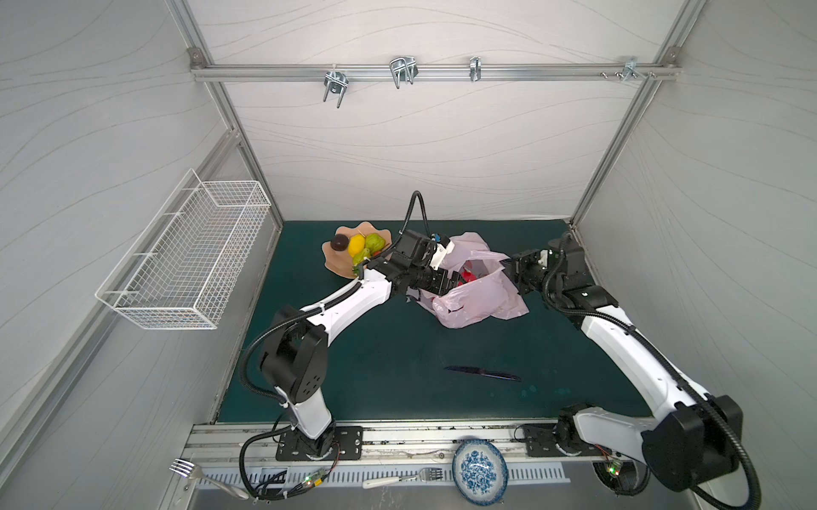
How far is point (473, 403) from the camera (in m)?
0.805
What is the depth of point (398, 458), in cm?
73.8
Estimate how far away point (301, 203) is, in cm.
119.6
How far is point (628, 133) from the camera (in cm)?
96.4
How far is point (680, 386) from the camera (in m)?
0.430
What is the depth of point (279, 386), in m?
0.473
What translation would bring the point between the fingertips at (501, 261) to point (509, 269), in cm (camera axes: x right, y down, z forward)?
-0.1, 1.6, -7.4
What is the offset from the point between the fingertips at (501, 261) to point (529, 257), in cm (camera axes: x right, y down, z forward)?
4.1, -1.2, -9.6
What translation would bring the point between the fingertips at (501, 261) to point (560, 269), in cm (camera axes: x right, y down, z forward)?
6.1, 0.8, -20.5
